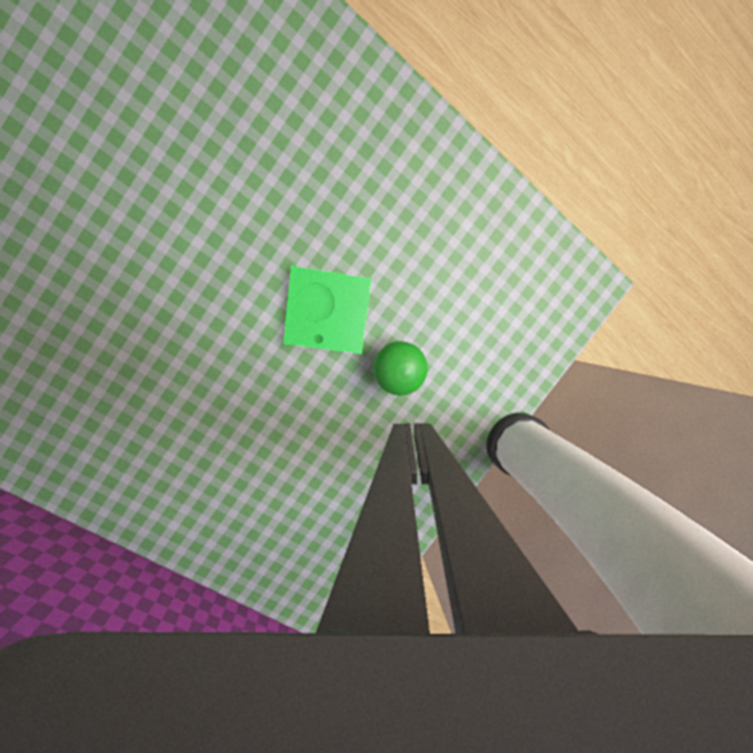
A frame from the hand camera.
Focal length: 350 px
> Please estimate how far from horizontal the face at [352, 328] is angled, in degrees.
0
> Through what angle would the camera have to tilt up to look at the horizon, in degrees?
77
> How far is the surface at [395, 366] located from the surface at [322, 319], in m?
0.113
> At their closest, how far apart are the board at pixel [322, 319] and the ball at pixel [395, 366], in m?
0.020
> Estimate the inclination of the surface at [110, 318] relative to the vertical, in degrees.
90
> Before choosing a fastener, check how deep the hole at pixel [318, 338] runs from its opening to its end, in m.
0.010
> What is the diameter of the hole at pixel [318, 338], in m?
0.012
